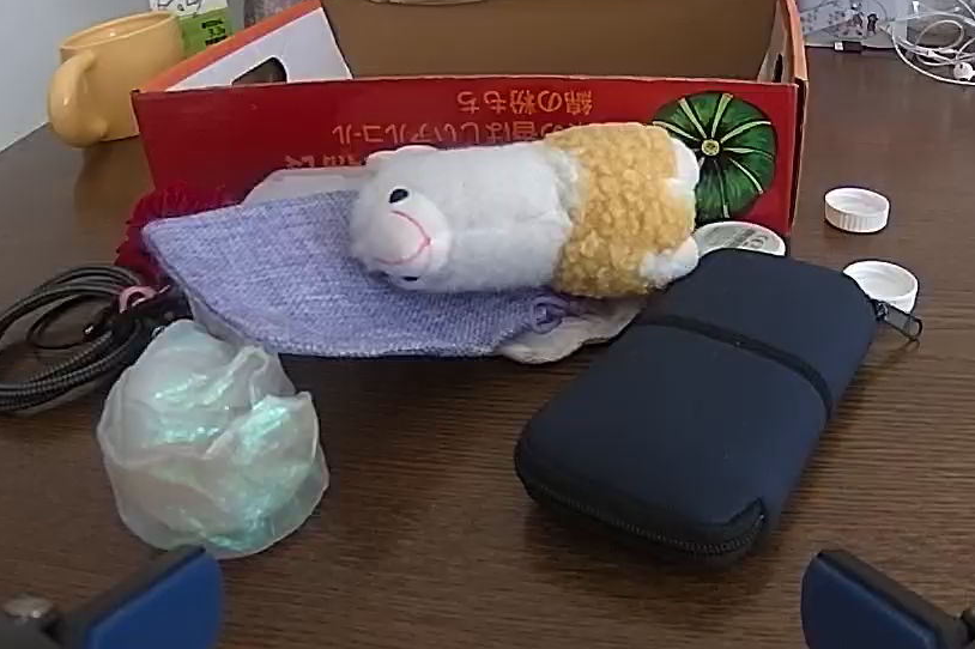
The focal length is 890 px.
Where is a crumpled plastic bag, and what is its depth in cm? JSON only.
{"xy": [215, 438], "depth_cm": 21.5}
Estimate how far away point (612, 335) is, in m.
0.310
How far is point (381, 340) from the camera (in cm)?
27.2
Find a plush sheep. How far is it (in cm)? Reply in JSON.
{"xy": [526, 211], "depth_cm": 28.3}
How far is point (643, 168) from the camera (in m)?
0.283
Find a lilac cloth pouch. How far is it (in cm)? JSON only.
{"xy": [322, 295], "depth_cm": 29.1}
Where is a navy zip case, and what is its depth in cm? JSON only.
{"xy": [706, 402], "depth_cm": 23.9}
